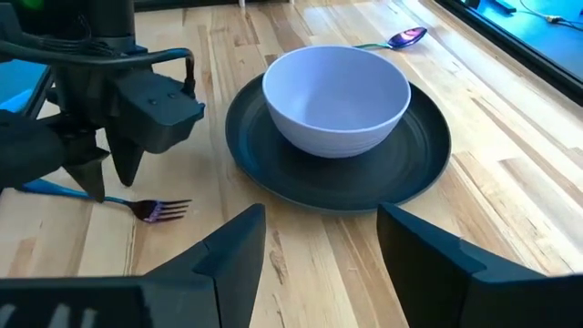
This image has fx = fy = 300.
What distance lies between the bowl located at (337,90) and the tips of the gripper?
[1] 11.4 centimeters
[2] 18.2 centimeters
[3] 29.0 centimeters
[3]
